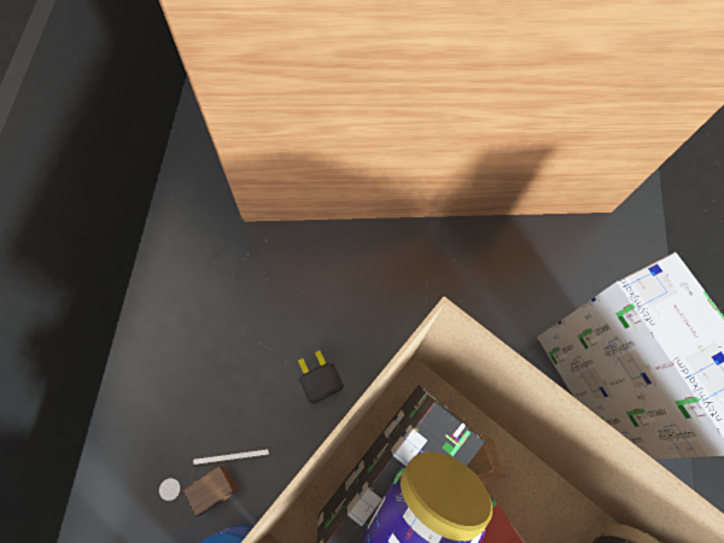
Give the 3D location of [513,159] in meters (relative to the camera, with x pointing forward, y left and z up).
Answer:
(0.610, -0.168, 0.125)

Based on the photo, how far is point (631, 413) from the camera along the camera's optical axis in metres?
0.559

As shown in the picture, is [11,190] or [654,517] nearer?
[654,517]

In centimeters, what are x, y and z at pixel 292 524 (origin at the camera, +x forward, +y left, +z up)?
(60.2, 7.6, -27.3)

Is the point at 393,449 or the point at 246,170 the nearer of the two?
the point at 393,449

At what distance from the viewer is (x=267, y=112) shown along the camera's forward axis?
50.9 cm

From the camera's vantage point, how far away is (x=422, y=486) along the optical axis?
408 millimetres

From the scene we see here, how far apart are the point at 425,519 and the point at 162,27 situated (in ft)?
2.788

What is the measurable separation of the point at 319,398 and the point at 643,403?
0.333m

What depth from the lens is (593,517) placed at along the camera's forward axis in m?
0.617

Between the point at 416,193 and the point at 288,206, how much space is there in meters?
0.161

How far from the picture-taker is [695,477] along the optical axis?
129.2 centimetres

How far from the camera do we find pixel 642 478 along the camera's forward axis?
1.523 ft

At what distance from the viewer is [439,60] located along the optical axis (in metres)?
0.455

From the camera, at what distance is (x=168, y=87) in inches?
37.32

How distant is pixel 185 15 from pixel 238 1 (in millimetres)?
42
